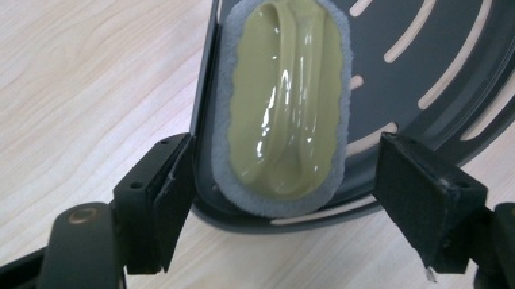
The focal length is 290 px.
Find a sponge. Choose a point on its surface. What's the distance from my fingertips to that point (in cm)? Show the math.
Where the fingertips would meet: pixel (282, 153), depth: about 11.4 cm
Sponge: pixel (285, 54), depth: about 14.9 cm
Ahead = object depth - fingertip depth = 14.9 - 11.4 = 3.5 cm
Right of the fingertips: about 0.5 cm
Down from the fingertips: about -4.8 cm
Distance = sqrt(ahead^2 + right^2 + down^2) = sqrt(3.5^2 + 0.5^2 + (-4.8)^2) = 6.0 cm
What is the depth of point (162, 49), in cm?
19.2
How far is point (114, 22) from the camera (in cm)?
19.1
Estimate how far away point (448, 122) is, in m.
0.202
